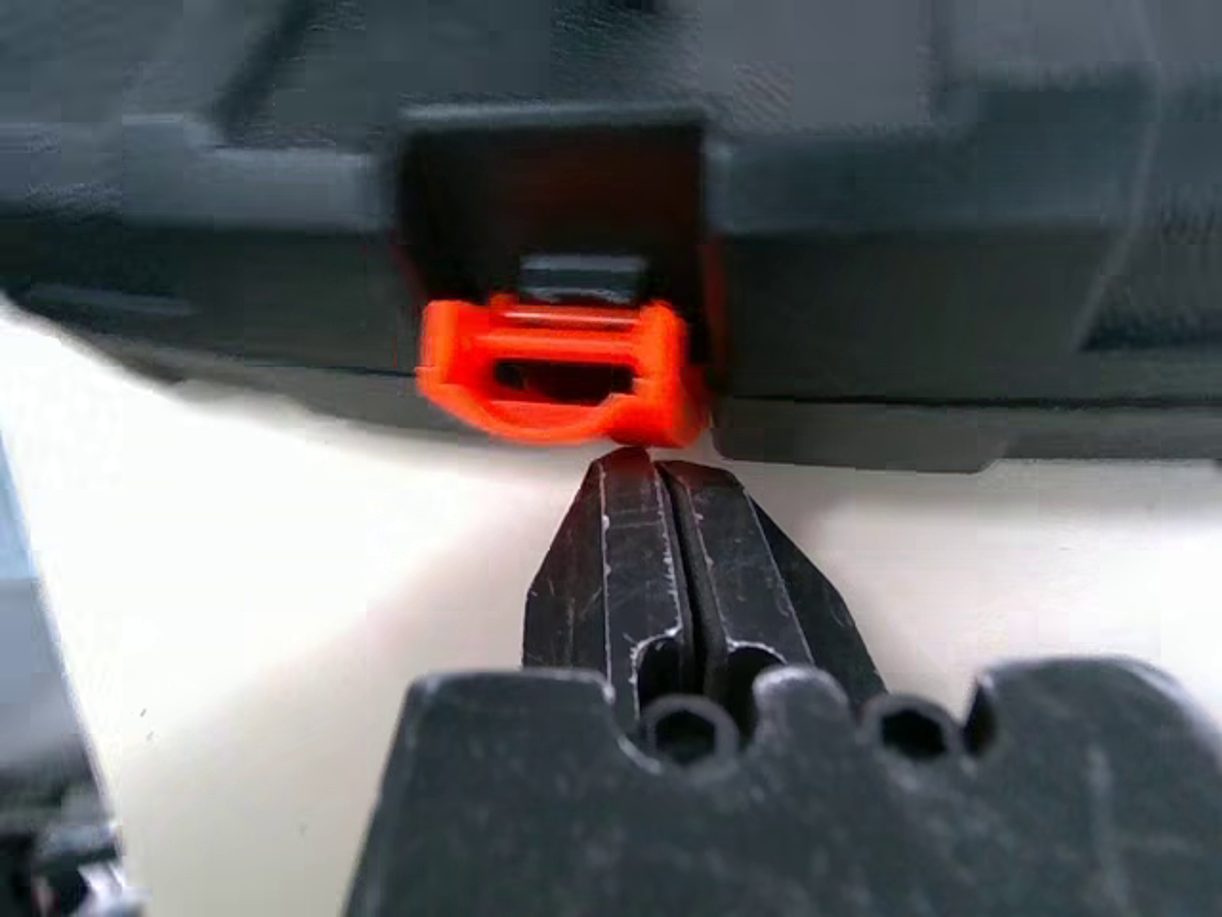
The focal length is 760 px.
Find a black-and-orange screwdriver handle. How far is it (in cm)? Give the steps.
Pixel: (472, 339)
Edges: (421, 364), (699, 378)
Size in the image = √((699 - 421)² + (378 - 364)²) = 278 px
Actual size ≈ 3.2 cm
Distance = focal length × actual size / size in the image = 760 × 3.2 / 278 = 8.7 cm
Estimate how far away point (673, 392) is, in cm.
8.3
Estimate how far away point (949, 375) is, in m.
0.081
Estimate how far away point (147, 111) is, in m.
0.088
